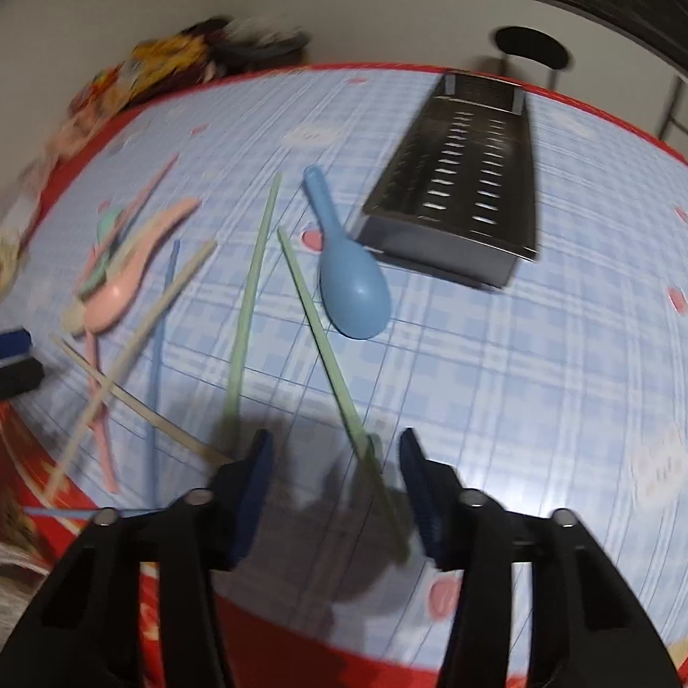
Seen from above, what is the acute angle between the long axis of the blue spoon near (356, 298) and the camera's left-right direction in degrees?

71 deg

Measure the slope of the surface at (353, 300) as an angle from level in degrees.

27 deg

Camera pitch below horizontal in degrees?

65 deg

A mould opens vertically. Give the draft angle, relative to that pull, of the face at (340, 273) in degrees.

69 deg

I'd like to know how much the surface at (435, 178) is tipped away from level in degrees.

2 deg

